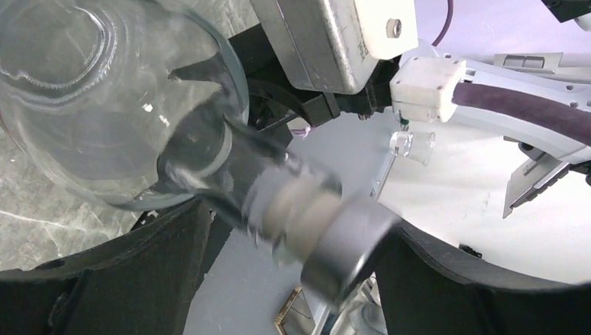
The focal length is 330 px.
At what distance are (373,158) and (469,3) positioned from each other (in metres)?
0.356

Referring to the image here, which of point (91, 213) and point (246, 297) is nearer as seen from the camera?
point (91, 213)

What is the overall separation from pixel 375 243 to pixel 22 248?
0.832 feet

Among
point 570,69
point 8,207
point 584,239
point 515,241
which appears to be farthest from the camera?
point 515,241

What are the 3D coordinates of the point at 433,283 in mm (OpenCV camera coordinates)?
(33, 27, 77)

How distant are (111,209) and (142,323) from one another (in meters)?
0.223

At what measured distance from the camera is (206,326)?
40.9 cm

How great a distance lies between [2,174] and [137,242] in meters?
0.190

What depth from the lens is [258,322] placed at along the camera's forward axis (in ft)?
1.674

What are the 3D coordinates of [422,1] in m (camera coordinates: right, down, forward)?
(0.223, -0.289, 0.570)

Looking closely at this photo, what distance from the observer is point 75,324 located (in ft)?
0.204

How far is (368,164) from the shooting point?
2.475 ft

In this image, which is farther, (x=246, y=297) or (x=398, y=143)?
(x=398, y=143)

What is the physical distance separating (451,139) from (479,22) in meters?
0.663

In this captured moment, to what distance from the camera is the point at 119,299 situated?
7.7 centimetres

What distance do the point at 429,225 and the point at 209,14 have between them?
1.872m

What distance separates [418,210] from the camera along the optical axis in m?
1.805

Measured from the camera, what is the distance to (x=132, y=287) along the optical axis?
3.25 inches

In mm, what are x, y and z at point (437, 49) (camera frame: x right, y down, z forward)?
(284, -237, 653)

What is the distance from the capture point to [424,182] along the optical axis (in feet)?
4.991

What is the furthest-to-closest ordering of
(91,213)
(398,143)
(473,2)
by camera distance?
(398,143)
(473,2)
(91,213)

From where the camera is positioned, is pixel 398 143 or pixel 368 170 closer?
pixel 368 170

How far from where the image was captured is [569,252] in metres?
1.400
